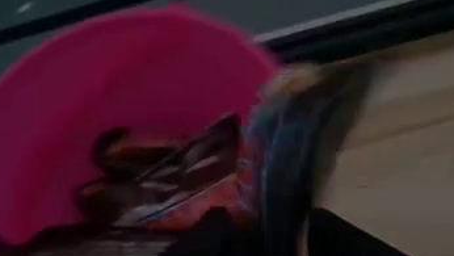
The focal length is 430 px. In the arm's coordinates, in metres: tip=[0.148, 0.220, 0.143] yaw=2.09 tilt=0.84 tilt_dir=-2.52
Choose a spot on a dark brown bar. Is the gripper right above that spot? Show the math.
Dark brown bar: pixel (286, 179)
Spot straight below the gripper: (273, 230)
Offset right in the image ≈ 0.004 m
Offset up in the image ≈ 0.008 m
Image right, in the arm's axes = (cos(yaw), sin(yaw)) = (cos(2.09), sin(2.09)) = (-0.496, 0.868)
Image up, in the arm's axes = (-sin(yaw), cos(yaw)) = (-0.868, -0.496)
Move = offset right × image right + offset up × image up = 0.004 × (-0.496, 0.868) + 0.008 × (-0.868, -0.496) = (-0.009, 0.000) m
Target = tip + move = (0.148, 0.220) + (-0.009, 0.000) = (0.139, 0.220) m
Distance to move = √((-0.009)² + 0.000²) = 0.009 m
Lined up (within 0.02 m)? 0.009 < 0.02, so yes
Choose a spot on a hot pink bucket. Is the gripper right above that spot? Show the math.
Hot pink bucket: pixel (61, 141)
Spot straight below the gripper: (273, 230)
Offset right in the image ≈ -0.110 m
Offset up in the image ≈ 0.076 m
Image right, in the arm's axes = (cos(yaw), sin(yaw)) = (cos(2.09), sin(2.09)) = (-0.496, 0.868)
Image up, in the arm's axes = (-sin(yaw), cos(yaw)) = (-0.868, -0.496)
Move = offset right × image right + offset up × image up = -0.110 × (-0.496, 0.868) + 0.076 × (-0.868, -0.496) = (-0.011, -0.133) m
Target = tip + move = (0.148, 0.220) + (-0.011, -0.133) = (0.137, 0.087) m
Distance to move = √((-0.011)² + (-0.133)²) = 0.133 m
Lined up (within 0.02 m)? 0.133 ≥ 0.02, so no
